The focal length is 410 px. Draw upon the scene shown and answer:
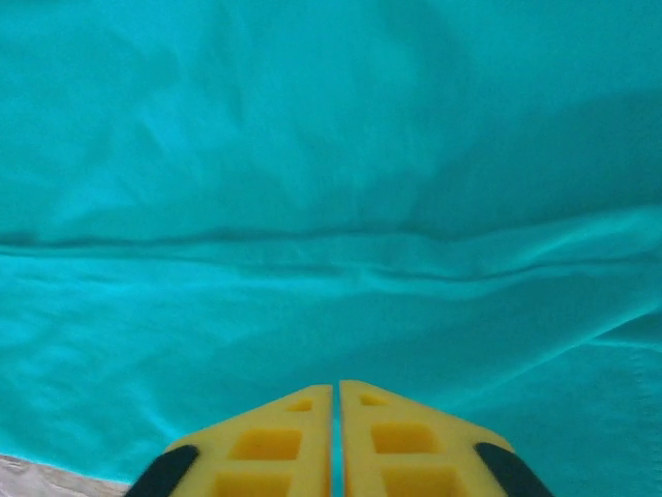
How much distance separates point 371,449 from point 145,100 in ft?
0.535

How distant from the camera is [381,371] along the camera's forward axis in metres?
0.143

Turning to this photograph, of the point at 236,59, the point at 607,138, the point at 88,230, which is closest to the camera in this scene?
the point at 607,138

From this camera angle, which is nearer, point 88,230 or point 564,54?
point 564,54

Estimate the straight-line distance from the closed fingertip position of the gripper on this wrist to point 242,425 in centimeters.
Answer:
2.8

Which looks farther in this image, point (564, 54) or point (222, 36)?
point (222, 36)

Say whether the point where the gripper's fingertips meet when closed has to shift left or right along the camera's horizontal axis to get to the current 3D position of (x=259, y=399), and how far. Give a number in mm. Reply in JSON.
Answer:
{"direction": "left", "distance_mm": 30}

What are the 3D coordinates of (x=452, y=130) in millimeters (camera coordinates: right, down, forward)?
(39, -39, 132)

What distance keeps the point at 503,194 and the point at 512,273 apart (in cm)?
2.5

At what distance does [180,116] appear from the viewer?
0.532 feet

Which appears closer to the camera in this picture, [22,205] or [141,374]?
[141,374]

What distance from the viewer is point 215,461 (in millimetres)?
60

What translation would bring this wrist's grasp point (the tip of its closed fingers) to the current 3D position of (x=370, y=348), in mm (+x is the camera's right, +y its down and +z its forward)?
(13, 0, 50)

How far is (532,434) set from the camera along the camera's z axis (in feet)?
0.422

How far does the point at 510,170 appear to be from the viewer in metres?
0.127

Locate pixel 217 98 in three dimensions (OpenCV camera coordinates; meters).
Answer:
(-0.045, -0.059, 0.157)

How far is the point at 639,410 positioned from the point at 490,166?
0.086m

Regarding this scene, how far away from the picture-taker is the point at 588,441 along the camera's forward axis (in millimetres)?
124

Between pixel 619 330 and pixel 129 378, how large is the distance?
0.185 meters

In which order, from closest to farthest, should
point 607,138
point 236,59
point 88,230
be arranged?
point 607,138
point 236,59
point 88,230

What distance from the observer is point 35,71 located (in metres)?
0.186

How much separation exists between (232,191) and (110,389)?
0.346ft

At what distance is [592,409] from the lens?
0.402 ft

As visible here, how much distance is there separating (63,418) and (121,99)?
14.8 centimetres

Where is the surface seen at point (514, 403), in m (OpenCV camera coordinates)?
(0.059, 0.050, 0.129)

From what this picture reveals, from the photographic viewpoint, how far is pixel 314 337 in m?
0.150

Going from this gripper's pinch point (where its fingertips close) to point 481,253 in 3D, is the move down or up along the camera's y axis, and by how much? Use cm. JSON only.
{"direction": "up", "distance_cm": 3.4}
